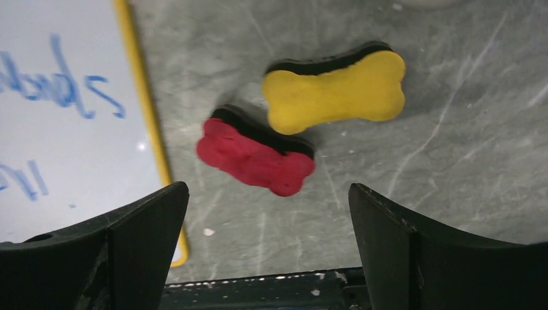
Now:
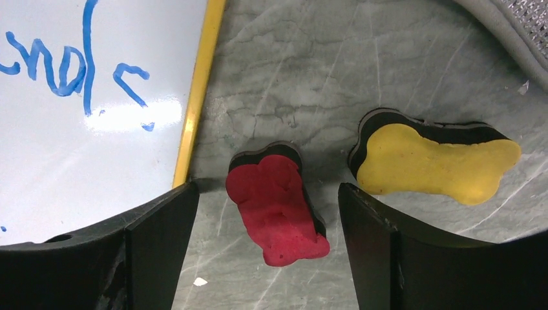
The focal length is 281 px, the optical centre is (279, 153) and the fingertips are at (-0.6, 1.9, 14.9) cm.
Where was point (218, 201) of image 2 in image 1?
[191, 163]
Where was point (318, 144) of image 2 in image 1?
[242, 100]
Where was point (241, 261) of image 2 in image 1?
[230, 211]
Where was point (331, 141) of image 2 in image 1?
[250, 95]
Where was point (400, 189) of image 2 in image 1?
[311, 124]
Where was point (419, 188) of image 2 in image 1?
[327, 119]
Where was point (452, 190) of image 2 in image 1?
[358, 111]
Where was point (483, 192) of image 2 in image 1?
[389, 105]
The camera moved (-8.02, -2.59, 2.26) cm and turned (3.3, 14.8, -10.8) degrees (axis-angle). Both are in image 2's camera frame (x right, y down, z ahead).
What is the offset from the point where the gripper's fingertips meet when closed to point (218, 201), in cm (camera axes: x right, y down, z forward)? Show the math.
Match in image 1: (191, 163)
Lens distortion: small
With the camera's turn undone = (191, 163) rotated by (-3.3, -14.8, 10.8) degrees = (100, 155)
Shift in x = 100 - 218 = -118 px
Pixels from centre = 100 - 279 = -179 px
Depth = (focal length · move right - pixels from centre · move ahead) / shift = (281 · (-8.02) - (-179) · 2.26) / (-118) = (-2253.62 - (-404.54)) / (-118) = -1849.08 / (-118) = 15.7 cm
Right of the camera = (x - centre x) · depth / focal length = (218 - 279) · 15.7 / 281 = -3.4 cm
Down from the camera = (y - centre y) · depth / focal length = (201 - 153) · 15.7 / 281 = 2.7 cm
Offset = (right, down, depth) - fingertips = (-3.4, 2.7, 15.7) - (-0.6, 1.9, 14.9) = (-2.8, 0.8, 0.8) cm
Would closing now pinch that exact spot? maybe
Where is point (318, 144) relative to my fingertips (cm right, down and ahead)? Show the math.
Match in image 1: (242, 100)
Lens distortion: small
With the camera's turn undone = (242, 100) rotated by (-3.3, -14.8, 10.8) degrees = (175, 100)
Shift in x = 175 - 318 = -143 px
Pixels from centre = 175 - 279 = -104 px
Depth = (focal length · move right - pixels from centre · move ahead) / shift = (281 · (-8.02) - (-104) · 2.26) / (-143) = (-2253.62 - (-235.04)) / (-143) = -2018.58 / (-143) = 14.1 cm
Right of the camera = (x - centre x) · depth / focal length = (318 - 279) · 14.1 / 281 = 2.0 cm
Down from the camera = (y - centre y) · depth / focal length = (144 - 153) · 14.1 / 281 = -0.5 cm
Offset = (right, down, depth) - fingertips = (2.0, -0.5, 14.1) - (-0.6, 1.9, 14.9) = (2.6, -2.4, -0.8) cm
Would closing now pinch that exact spot? no
